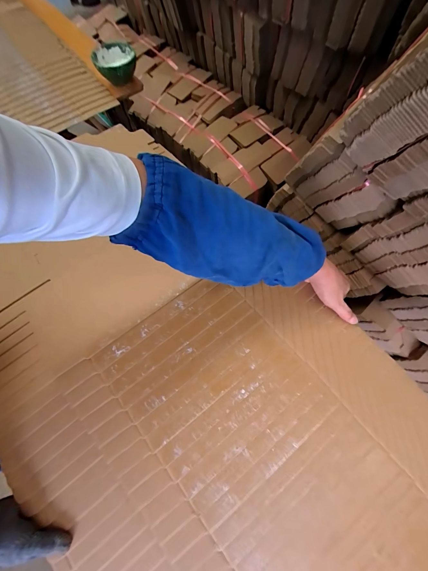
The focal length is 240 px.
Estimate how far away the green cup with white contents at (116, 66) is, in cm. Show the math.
Opposite edges: (91, 59), (136, 59)
Physical span: about 14.3 cm
Span in the image = 136 - 91 = 45 px
Distance = focal length * physical span / span in the image = 240 * 14.3 / 45 = 76.3 cm
